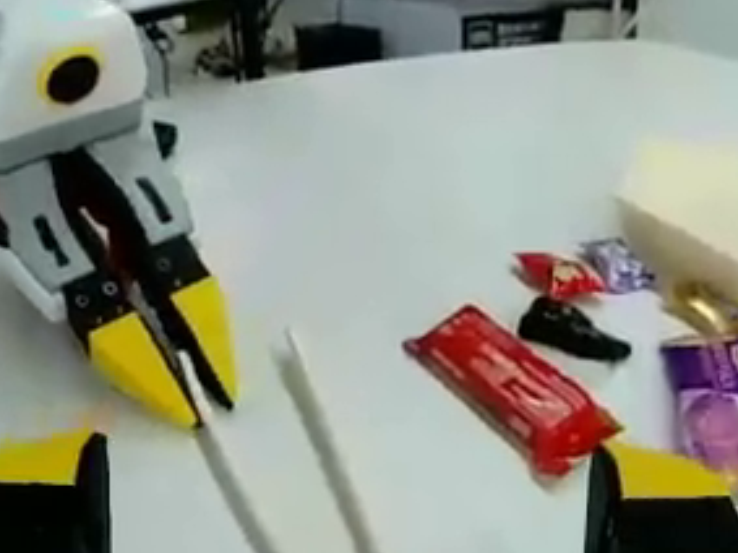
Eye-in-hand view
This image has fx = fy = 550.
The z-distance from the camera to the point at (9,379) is 20.7 centimeters.
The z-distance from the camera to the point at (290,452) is 18.4 centimeters.
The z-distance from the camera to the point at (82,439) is 10.1 centimeters.
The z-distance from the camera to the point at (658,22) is 227.3 centimeters.
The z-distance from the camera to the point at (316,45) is 274.0 centimeters.
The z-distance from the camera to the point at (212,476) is 17.4 centimeters.
